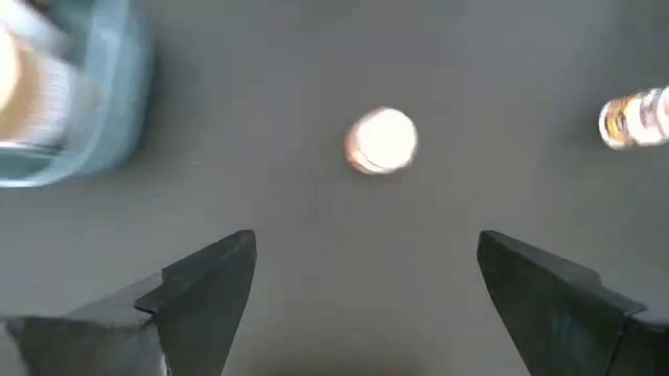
Query: Tell me how the hand must move, in its own frame, to be at the small jar. (in inches)
Result: Right 0.7 in, up 0.4 in, forward 4.7 in.
Query: how far sideways is the blue bin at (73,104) from the tool tip
1: right 6.2 in 2: left 6.2 in
Result: 2
Query: vertical offset of the blue bin from the tool axis in the tool frame?
1: up 1.5 in 2: down 1.5 in
Result: 1
Query: How far ahead, along the approach direction, is the blue bin from the gripper fingers?
1: 3.8 in 2: 2.3 in
Result: 1
